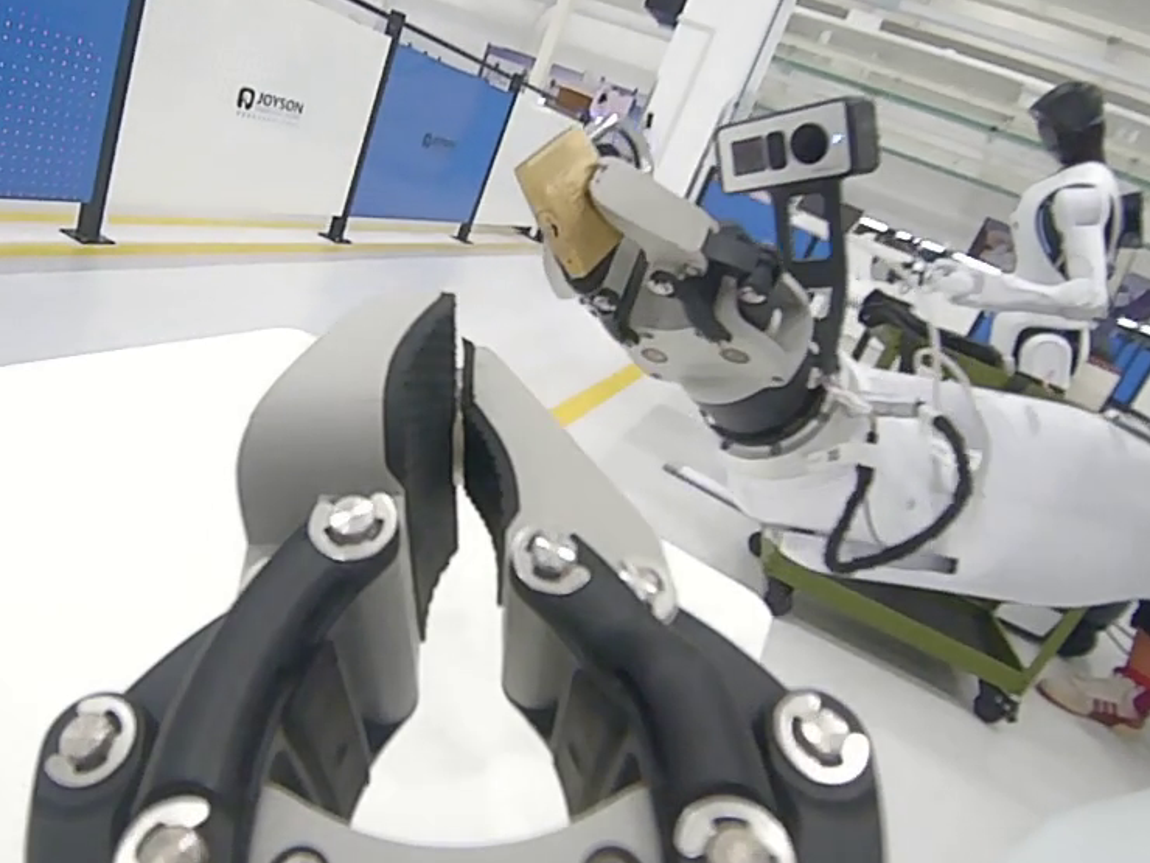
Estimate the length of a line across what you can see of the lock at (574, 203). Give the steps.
Real size: about 4.5 cm
Opposite edges: (546, 145), (602, 261)
Size in the image = sqrt((602 - 546)^2 + (261 - 145)^2) = 129 px
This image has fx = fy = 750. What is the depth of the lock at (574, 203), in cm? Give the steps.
Distance = focal length * real size / size in the image = 750 * 4.5 / 129 = 26.2 cm
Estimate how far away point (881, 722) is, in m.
1.674
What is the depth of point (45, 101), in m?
2.230
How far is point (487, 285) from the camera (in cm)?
392.0
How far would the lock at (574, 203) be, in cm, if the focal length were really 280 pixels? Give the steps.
Distance = focal length * real size / size in the image = 280 * 4.5 / 129 = 9.8 cm
